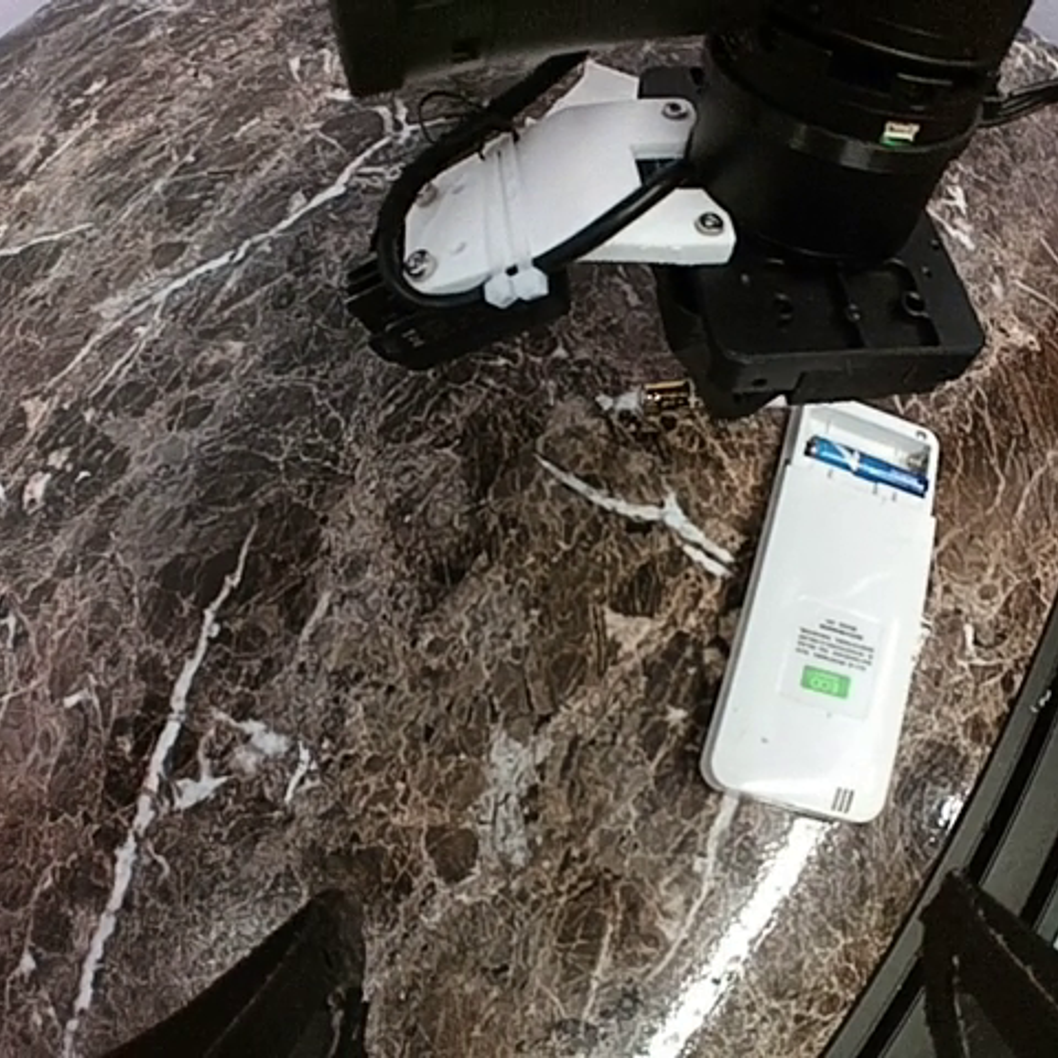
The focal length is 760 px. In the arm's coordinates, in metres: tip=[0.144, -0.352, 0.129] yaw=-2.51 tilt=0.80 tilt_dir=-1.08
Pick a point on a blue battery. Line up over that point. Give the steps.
Blue battery: pixel (840, 457)
Where the gripper would land: (588, 872)
Error right in the picture ≈ 0.082 m
Error up in the picture ≈ 0.126 m
Picture right, in the arm's axes = (cos(yaw), sin(yaw)) = (cos(-2.51), sin(-2.51)) = (-0.807, -0.590)
Picture up, in the arm's axes = (-sin(yaw), cos(yaw)) = (0.590, -0.807)
Move = error right × picture right + error up × picture up = 0.082 × (-0.807, -0.590) + 0.126 × (0.590, -0.807) = (0.008, -0.150) m
Goal = tip + move = (0.144, -0.352) + (0.008, -0.150) = (0.152, -0.502) m
Distance to move = √(0.008² + (-0.150)²) = 0.150 m
Lined up to begin with (within 0.02 m)? 0.150 ≥ 0.02, so no
